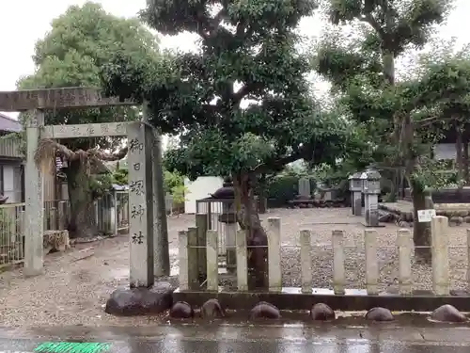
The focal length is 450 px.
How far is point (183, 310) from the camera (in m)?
6.64
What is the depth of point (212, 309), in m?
6.61
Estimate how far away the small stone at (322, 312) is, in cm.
635.2
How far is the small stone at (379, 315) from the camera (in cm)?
621.9
